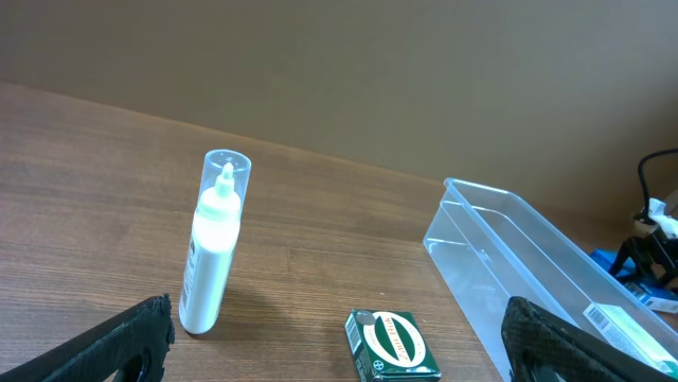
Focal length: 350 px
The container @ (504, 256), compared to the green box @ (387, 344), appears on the right side in the image.
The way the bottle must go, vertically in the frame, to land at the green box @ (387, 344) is down.
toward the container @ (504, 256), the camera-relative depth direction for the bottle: farther
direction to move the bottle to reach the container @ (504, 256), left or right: right
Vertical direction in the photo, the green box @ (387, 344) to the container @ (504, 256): up.
